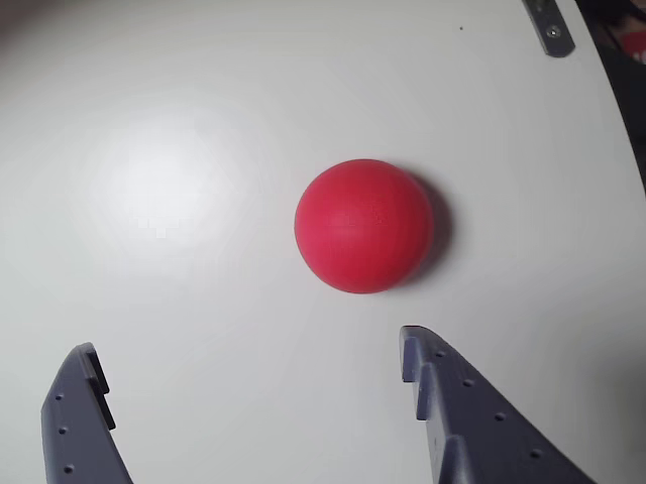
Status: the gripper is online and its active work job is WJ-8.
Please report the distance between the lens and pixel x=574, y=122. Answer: about 277 mm
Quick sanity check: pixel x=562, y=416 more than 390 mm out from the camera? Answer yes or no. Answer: no
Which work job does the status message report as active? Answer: The active work job is WJ-8.
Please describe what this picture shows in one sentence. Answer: The picture shows a red ball resting on a smooth white surface, with the two dark fingers of a gripper visible at the lower edge.
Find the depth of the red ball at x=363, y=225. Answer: about 222 mm
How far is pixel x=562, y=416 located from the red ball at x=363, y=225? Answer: about 166 mm
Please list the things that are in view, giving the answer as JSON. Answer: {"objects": ["red ball", "white surface", "two dark gripper fingers", "dark metallic piece with a screw"]}
